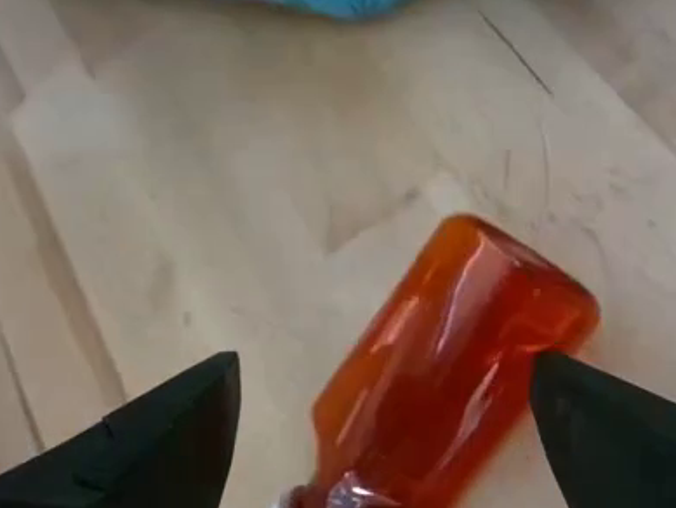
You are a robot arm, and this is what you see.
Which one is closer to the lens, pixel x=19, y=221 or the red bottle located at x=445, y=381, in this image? red bottle located at x=445, y=381
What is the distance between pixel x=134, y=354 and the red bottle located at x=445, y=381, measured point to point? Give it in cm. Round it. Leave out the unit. 12
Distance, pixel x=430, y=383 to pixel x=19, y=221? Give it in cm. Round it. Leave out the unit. 19
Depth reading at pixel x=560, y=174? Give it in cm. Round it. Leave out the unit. 15
